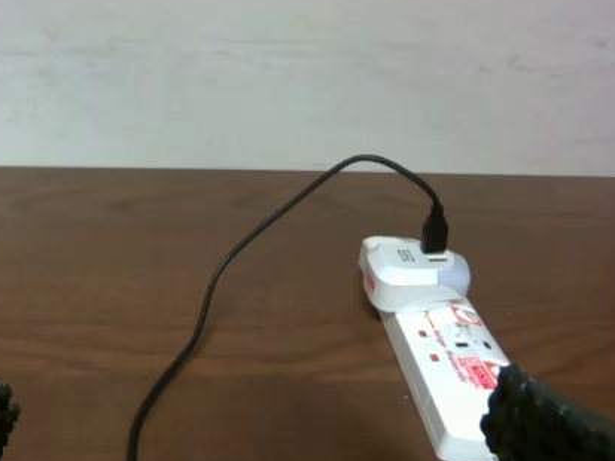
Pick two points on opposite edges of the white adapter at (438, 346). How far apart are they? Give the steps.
Physical size ≈ 6.0 cm
Endpoints: (401, 363), (486, 327)
Size in pixels = √((486 − 401)² + (363 − 327)²) = 92 px
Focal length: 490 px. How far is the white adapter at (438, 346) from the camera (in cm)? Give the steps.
Distance = focal length × physical size / size in pixels = 490 × 6.0 / 92 = 32.0 cm
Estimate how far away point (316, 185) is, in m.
0.534
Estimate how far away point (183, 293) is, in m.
0.394
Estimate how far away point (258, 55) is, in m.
0.550
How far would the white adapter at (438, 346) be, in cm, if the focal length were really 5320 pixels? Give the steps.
Distance = focal length × physical size / size in pixels = 5320 × 6.0 / 92 = 347.0 cm
